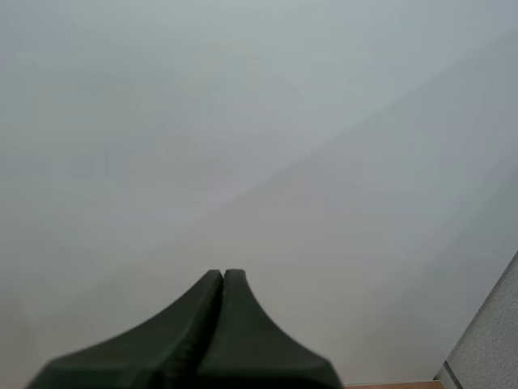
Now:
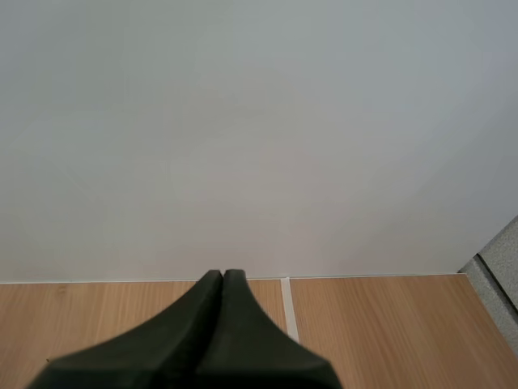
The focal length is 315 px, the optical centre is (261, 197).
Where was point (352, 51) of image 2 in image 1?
[315, 254]
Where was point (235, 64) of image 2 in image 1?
[247, 264]
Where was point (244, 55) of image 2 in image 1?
[252, 260]
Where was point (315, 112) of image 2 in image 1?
[297, 283]
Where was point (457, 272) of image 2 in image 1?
[433, 379]
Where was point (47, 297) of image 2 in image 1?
out of view
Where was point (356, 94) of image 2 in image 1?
[322, 273]
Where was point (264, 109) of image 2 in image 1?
[265, 283]
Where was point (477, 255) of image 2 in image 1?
[446, 363]
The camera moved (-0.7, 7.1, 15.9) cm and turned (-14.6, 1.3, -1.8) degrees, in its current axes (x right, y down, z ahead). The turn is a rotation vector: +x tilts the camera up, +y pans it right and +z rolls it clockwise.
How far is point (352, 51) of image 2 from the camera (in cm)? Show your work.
Same point in image 1: (315, 254)
Lens distortion: small
Corrected for the turn = (315, 254) rotated by (14.6, -1.3, 1.8) degrees = (306, 175)
Disparity in y = 175 - 51 = 124 px
Pixels from centre = 175 - 197 = -22 px
Depth = (focal length * move down - pixels from centre * move ahead) / disparity = (315 * 7.1 - (-22) * 15.9) / 124 = (2236.5 - (-349.8)) / 124 = 2586.3 / 124 = 20.9 cm
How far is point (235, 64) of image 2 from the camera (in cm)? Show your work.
Same point in image 1: (247, 264)
Lens distortion: small
Corrected for the turn = (247, 264) rotated by (14.6, -1.3, 1.8) degrees = (239, 182)
Disparity in y = 182 - 64 = 118 px
Pixels from centre = 182 - 197 = -15 px
Depth = (focal length * move down - pixels from centre * move ahead) / disparity = (315 * 7.1 - (-15) * 15.9) / 118 = (2236.5 - (-238.5)) / 118 = 2475 / 118 = 21.0 cm
